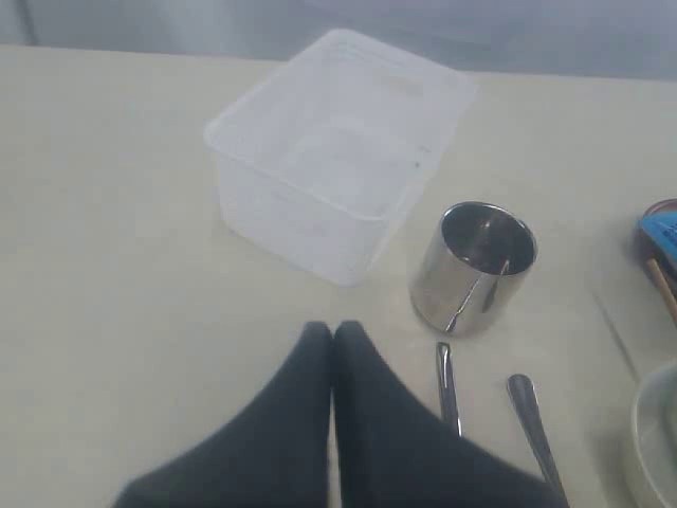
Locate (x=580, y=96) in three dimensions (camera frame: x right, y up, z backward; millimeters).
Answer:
(315, 173, -679)

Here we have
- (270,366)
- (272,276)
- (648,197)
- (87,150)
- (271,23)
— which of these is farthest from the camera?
(271,23)

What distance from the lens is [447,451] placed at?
2.59 inches

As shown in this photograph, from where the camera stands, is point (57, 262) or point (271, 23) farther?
point (271, 23)

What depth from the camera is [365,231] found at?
342 millimetres

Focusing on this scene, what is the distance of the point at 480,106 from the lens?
24.85 inches

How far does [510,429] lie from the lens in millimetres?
345

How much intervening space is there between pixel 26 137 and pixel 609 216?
1.826 feet

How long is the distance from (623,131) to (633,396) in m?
0.39

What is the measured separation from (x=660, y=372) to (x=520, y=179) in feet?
0.79

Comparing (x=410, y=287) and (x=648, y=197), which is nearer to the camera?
(x=410, y=287)

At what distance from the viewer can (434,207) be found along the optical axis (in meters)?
0.49

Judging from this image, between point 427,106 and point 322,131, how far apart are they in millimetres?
111

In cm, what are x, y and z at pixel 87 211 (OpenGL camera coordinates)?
(-20.3, 1.6, -42.8)

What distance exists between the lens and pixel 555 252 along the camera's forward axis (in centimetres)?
46.9

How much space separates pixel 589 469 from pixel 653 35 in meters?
0.76

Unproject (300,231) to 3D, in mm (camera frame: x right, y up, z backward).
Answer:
(-26, 0, -376)

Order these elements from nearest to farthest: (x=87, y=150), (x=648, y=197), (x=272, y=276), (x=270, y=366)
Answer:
(x=270, y=366) → (x=272, y=276) → (x=87, y=150) → (x=648, y=197)

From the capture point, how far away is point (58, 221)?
416 mm

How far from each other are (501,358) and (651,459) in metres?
0.11

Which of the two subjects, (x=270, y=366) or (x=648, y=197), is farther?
(x=648, y=197)

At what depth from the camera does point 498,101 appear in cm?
64.5

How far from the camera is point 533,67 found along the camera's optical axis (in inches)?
33.80
